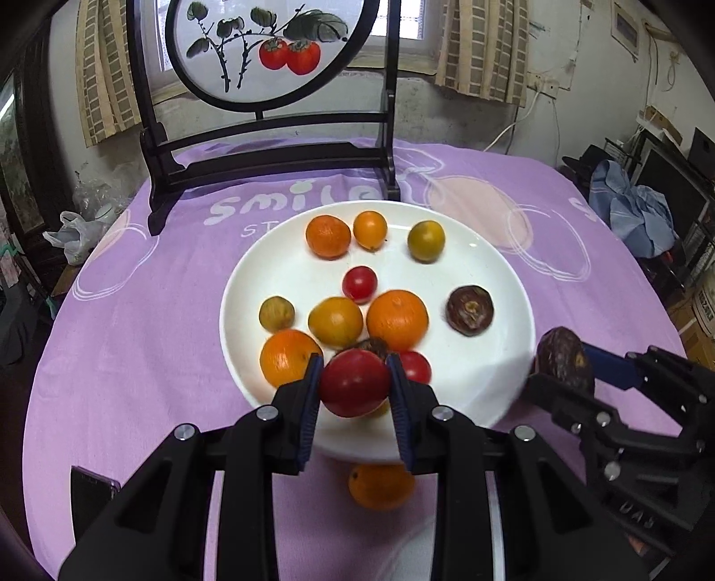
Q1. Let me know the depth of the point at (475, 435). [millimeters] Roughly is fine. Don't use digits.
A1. sixty-six millimetres

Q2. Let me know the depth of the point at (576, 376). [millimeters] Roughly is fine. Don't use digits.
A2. one hundred two millimetres

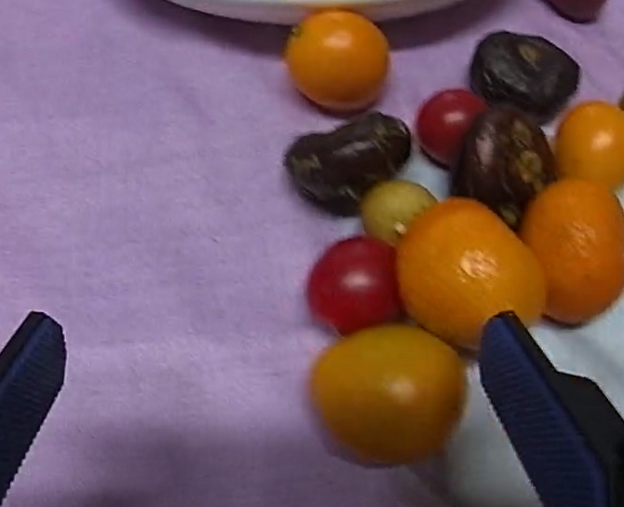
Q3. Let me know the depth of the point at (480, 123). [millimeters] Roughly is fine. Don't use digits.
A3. one hundred seventy-three millimetres

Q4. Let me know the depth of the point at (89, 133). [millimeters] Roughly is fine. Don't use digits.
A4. two hundred ten millimetres

